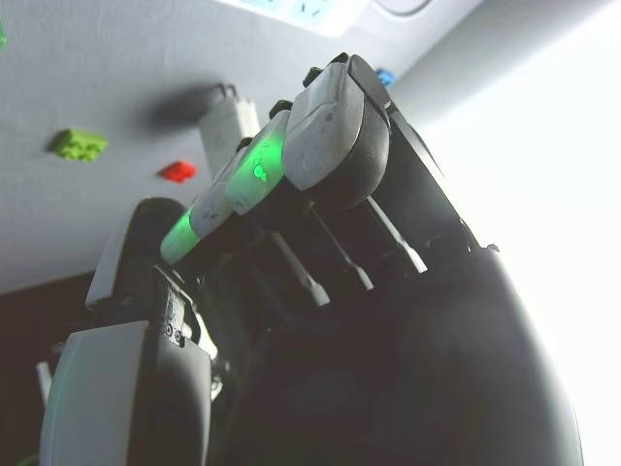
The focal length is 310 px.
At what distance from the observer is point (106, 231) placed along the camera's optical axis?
0.484 m

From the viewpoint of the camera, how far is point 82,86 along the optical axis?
0.239 metres

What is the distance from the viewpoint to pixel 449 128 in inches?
25.28

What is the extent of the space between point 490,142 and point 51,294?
0.872m

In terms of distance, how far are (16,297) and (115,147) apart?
0.429m

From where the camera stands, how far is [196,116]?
1.112ft

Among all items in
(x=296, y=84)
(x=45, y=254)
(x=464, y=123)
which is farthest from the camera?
(x=464, y=123)

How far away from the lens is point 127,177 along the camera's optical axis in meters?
0.380

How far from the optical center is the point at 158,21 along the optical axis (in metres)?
0.221

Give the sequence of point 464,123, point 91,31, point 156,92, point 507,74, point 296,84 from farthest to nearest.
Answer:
point 464,123 > point 507,74 > point 296,84 > point 156,92 > point 91,31

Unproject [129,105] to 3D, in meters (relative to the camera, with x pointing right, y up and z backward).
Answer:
(-0.178, 0.122, -0.280)

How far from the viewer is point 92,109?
263 millimetres

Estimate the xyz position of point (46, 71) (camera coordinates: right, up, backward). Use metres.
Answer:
(-0.196, 0.118, -0.212)

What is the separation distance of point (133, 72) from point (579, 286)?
0.723 metres

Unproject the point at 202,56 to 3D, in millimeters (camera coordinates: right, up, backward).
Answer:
(-108, 159, -269)

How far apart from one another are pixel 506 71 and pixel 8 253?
80.1cm

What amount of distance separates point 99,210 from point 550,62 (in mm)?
717

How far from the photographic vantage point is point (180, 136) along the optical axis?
35.8 centimetres

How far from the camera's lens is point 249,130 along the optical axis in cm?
31.7

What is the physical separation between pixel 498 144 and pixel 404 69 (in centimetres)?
25.6

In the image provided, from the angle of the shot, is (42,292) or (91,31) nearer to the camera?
(91,31)

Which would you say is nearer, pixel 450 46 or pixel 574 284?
pixel 450 46

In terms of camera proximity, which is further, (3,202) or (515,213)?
(515,213)
